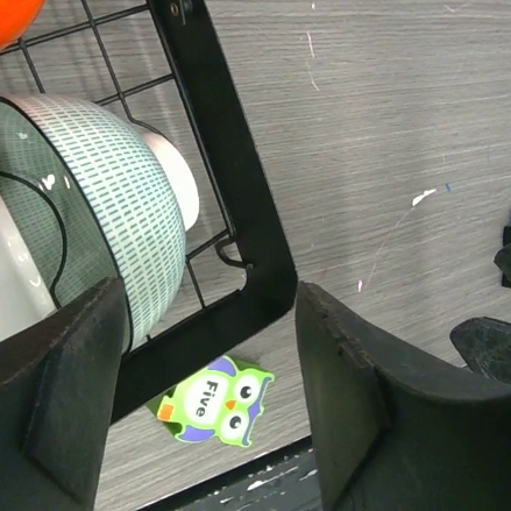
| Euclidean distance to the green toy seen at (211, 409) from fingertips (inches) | 7 |
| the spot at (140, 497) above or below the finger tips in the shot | below |
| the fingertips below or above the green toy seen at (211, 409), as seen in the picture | above |
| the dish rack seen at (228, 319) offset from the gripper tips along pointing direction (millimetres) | 53 |
